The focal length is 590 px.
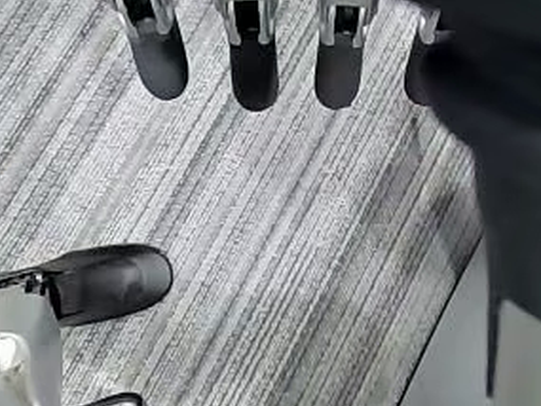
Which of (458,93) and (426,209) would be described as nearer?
(458,93)

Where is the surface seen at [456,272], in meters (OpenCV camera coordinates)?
(0.204, 0.076, 0.627)

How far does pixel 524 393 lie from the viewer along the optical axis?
74 millimetres

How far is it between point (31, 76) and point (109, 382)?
0.28 metres

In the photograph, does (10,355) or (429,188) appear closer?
(10,355)

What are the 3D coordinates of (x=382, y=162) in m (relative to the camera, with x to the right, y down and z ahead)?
(0.119, -0.044, 0.621)

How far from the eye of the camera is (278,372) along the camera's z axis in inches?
22.76

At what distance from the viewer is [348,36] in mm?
165

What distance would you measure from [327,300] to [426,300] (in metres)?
0.11

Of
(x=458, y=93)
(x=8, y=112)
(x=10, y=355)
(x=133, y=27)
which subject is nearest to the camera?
(x=458, y=93)

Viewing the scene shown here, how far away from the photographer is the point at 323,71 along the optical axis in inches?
7.25

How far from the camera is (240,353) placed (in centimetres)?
57.2

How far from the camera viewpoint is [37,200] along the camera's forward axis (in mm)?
556

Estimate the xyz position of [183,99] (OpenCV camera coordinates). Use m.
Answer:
(-0.082, -0.099, 0.583)

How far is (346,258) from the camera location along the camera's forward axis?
1.980 feet

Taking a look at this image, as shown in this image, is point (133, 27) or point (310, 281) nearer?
point (133, 27)

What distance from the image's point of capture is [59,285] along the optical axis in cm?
53.9

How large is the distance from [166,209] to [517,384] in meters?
0.51

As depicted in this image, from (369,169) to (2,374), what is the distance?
45.8 cm

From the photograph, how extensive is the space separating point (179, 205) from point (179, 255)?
0.05 meters

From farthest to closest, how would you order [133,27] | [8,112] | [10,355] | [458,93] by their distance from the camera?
[8,112] > [10,355] > [133,27] > [458,93]

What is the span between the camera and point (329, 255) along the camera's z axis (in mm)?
600

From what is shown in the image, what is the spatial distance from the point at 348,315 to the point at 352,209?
0.361 ft
